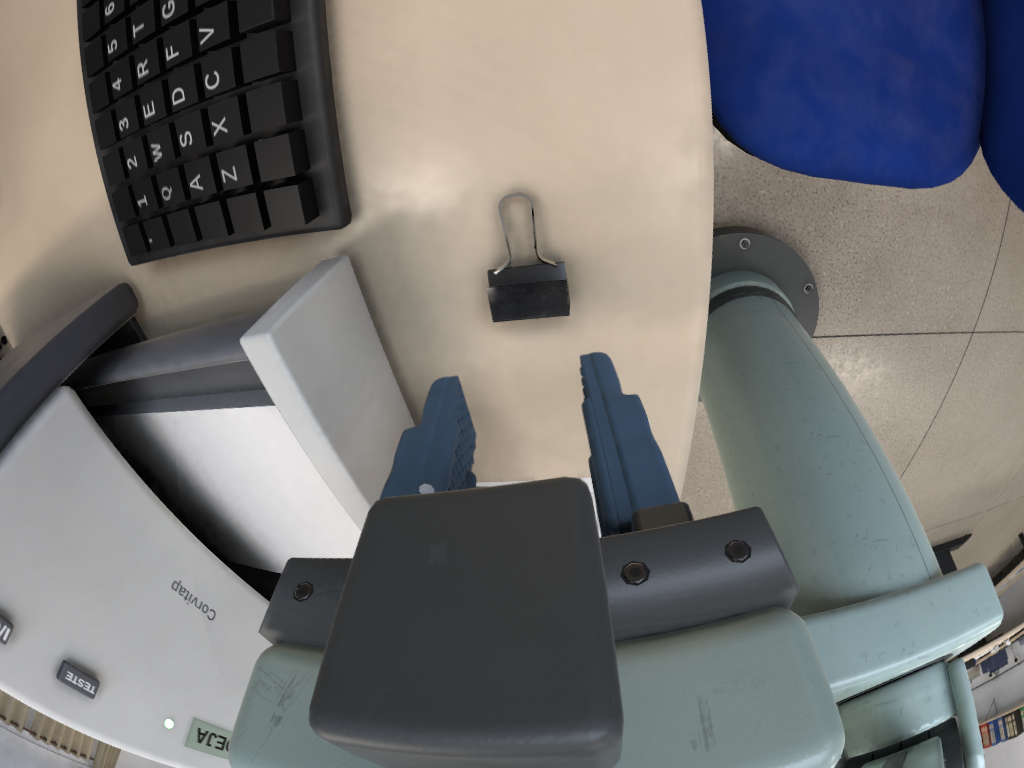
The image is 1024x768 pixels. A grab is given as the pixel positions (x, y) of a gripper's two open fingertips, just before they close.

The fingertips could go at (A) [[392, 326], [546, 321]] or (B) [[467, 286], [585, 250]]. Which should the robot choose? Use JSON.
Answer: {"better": "B", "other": "slips"}

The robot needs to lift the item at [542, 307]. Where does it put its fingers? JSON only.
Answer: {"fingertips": [[443, 278], [615, 273]]}

